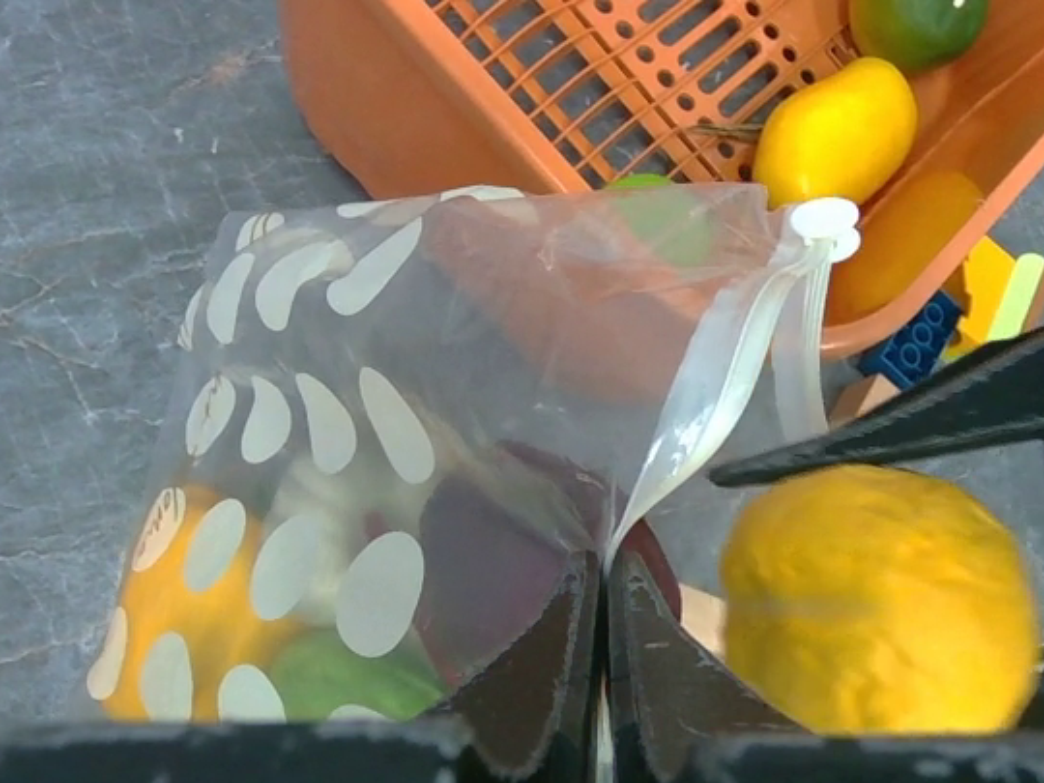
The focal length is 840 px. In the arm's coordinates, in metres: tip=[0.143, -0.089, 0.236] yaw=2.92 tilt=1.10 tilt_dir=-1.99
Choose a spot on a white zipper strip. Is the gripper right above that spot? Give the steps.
White zipper strip: pixel (710, 387)
Where the gripper would land: (414, 602)
Offset right in the image ≈ 0.008 m
Offset up in the image ≈ 0.026 m
Image right, in the arm's axes = (cos(yaw), sin(yaw)) = (cos(2.92), sin(2.92)) = (-0.976, 0.220)
Image up, in the arm's axes = (-sin(yaw), cos(yaw)) = (-0.220, -0.976)
Move = offset right · image right + offset up · image up = 0.008 · (-0.976, 0.220) + 0.026 · (-0.220, -0.976) = (-0.014, -0.024) m
New position = tip + move = (0.143, -0.089) + (-0.014, -0.024) = (0.129, -0.113) m
Length of the move = √((-0.014)² + (-0.024)²) = 0.028 m
Lined up (within 0.02 m)? 0.028 ≥ 0.02, so no
